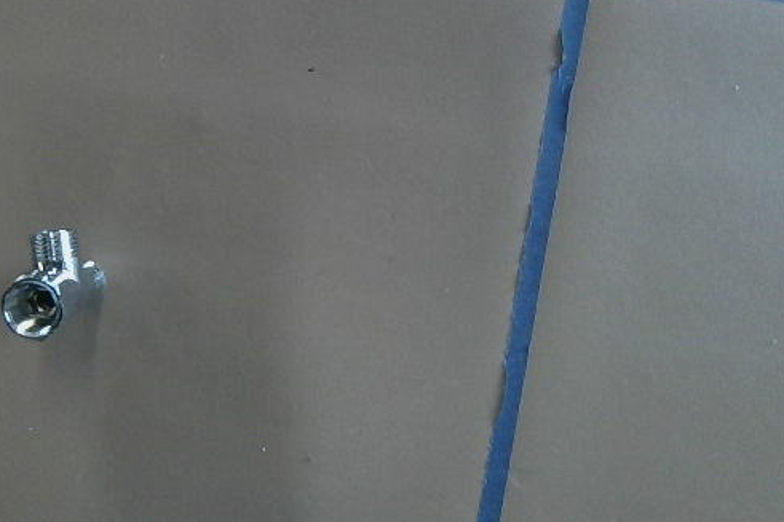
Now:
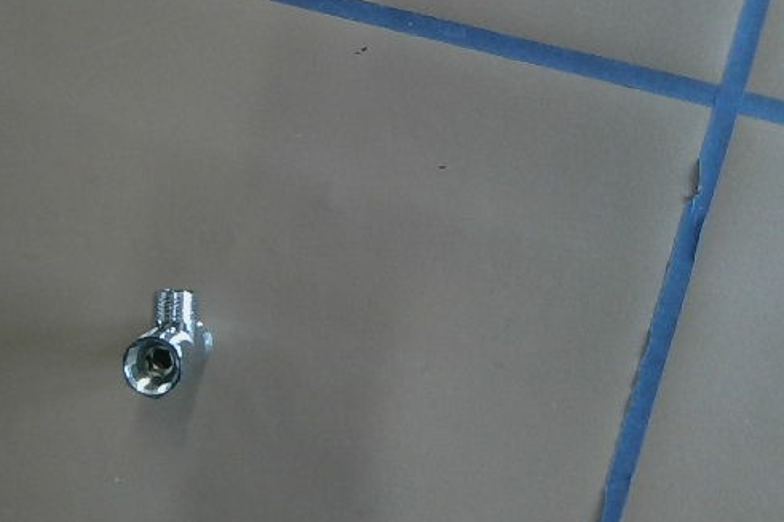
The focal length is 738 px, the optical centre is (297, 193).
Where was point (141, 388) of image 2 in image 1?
[22, 331]
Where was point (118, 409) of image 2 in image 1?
[21, 359]
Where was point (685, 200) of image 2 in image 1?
[551, 71]
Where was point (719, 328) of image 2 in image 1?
[596, 192]
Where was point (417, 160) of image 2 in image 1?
[285, 66]
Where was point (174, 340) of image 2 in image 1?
[56, 280]
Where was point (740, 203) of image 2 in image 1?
[604, 67]
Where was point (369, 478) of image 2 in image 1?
[279, 387]
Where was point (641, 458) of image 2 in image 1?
[535, 329]
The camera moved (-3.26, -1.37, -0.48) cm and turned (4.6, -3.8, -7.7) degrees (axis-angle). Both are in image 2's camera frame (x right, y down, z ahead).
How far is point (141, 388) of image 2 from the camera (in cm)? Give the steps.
Same point in image 1: (22, 331)
Lens distortion: small
With the camera's turn undone = (22, 331) rotated by (-4.6, 3.8, 7.7) degrees = (53, 354)
Disparity in x = 53 - 141 = -88 px
Pixels from centre = 53 - 297 = -244 px
Depth = (focal length · move right - pixels from centre · move ahead) / disparity = (738 · (-3.26) - (-244) · (-0.48)) / (-88) = (-2405.88 - 117.12) / (-88) = -2523 / (-88) = 28.7 cm
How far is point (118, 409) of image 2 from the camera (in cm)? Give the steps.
Same point in image 1: (21, 359)
Lens distortion: small
With the camera's turn undone = (21, 359) rotated by (-4.6, 3.8, 7.7) degrees = (47, 382)
Disparity in x = 47 - 118 = -71 px
Pixels from centre = 47 - 297 = -250 px
Depth = (focal length · move right - pixels from centre · move ahead) / disparity = (738 · (-3.26) - (-250) · (-0.48)) / (-71) = (-2405.88 - 120) / (-71) = -2525.88 / (-71) = 35.6 cm
